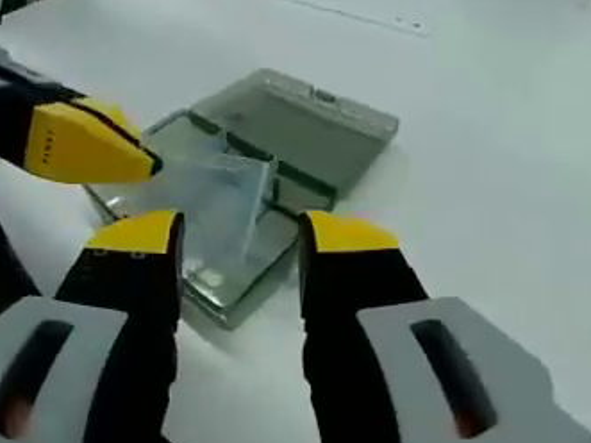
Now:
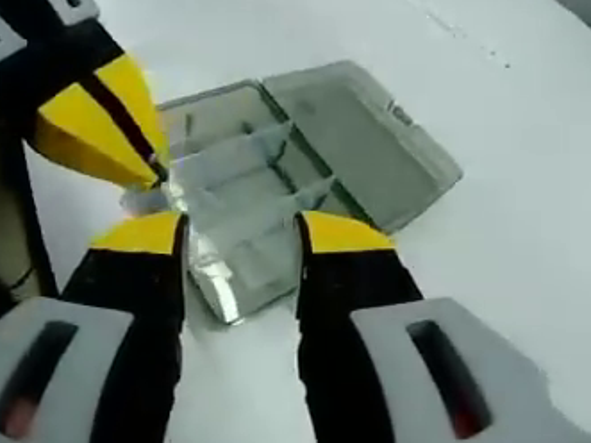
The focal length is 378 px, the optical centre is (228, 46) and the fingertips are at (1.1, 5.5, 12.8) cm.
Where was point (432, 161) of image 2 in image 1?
[366, 121]
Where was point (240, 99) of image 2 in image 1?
[175, 128]
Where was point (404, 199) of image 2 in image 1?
[351, 160]
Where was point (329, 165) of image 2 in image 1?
[268, 152]
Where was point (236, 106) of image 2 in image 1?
[174, 134]
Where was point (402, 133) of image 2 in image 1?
[330, 110]
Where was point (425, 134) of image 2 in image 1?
[352, 102]
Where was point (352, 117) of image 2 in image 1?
[279, 111]
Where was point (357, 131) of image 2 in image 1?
[287, 120]
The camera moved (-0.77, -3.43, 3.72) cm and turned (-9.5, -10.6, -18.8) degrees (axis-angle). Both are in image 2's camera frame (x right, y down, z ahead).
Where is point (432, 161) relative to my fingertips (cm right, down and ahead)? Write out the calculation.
Match in image 1: (366, 121)
Lens distortion: too large to triangulate
Depth ~ 28.2 cm
Right of the camera ~ 17.7 cm
Down from the camera ~ 10.0 cm
Offset = (right, down, depth) - fingertips = (17.7, 10.0, 28.2) - (1.1, 5.5, 12.8) = (16.6, 4.5, 15.4) cm
Is that point where the fingertips would close? no
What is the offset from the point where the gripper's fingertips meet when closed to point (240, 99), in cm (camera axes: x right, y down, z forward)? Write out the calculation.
Match in image 1: (175, 128)
Lens distortion: small
Corrected for the turn = (175, 128) rotated by (9.5, 10.6, 18.8) degrees = (232, 55)
Shift in y = 55 - 99 = -44 px
Pixels from centre = 55 - 46 = 9 px
Depth = (focal length * move down - pixels from centre * move ahead) / shift = (378 * (-3.43) - 9 * 3.72) / (-44) = (-1296.54 - 33.48) / (-44) = -1330.02 / (-44) = 30.2 cm
Right of the camera = (x - centre x) * depth / focal length = (240 - 228) * 30.2 / 378 = 1.0 cm
Down from the camera = (y - centre y) * depth / focal length = (99 - 46) * 30.2 / 378 = 4.2 cm
Offset = (right, down, depth) - fingertips = (1.0, 4.2, 30.2) - (1.1, 5.5, 12.8) = (-0.1, -1.3, 17.4) cm
Is that point where the fingertips would close? no
